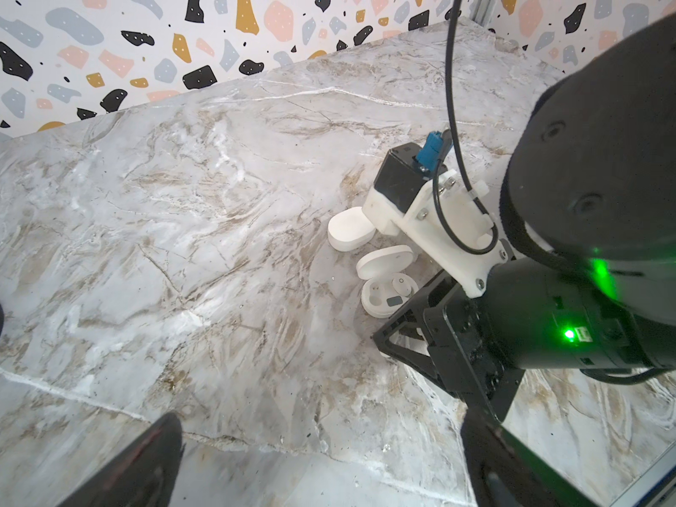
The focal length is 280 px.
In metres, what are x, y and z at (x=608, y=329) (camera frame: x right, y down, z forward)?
(0.111, 0.029, 0.123)

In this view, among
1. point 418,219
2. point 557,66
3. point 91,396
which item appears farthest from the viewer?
point 557,66

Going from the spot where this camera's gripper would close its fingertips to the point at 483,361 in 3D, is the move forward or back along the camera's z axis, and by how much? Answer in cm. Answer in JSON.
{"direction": "forward", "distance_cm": 6.2}

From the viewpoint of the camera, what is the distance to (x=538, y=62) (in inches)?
23.62

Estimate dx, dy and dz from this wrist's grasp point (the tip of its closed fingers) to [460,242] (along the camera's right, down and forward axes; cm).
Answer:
(7.2, -6.0, 6.5)

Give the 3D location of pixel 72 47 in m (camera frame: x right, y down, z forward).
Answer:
(-0.396, -0.286, 0.411)

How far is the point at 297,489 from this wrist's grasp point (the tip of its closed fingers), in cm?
17.5

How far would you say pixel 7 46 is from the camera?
377 mm

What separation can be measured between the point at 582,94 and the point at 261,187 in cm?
35.3

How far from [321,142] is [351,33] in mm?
324

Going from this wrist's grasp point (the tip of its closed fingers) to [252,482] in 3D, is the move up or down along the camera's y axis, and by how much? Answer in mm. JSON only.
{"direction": "down", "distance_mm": 116}

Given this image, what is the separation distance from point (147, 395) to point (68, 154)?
383 millimetres

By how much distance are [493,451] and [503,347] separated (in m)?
0.094

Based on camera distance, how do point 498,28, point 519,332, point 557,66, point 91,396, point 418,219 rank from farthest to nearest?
point 498,28
point 557,66
point 91,396
point 418,219
point 519,332

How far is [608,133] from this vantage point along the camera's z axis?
0.077 metres

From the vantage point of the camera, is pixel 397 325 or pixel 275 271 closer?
pixel 397 325

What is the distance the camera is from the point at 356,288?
0.314 meters

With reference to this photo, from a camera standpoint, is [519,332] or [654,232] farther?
[519,332]

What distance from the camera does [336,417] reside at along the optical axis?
9.65 inches

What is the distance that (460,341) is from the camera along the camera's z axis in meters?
0.147

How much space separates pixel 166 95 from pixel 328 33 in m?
0.339

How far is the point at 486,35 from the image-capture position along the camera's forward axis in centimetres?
65.9

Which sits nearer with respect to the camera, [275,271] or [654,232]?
[654,232]

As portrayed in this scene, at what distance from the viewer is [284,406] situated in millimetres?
247

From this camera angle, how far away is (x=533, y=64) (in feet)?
1.947

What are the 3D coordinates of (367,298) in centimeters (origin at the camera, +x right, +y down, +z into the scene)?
(2.9, 4.3, 28.8)

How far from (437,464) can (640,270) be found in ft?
0.751
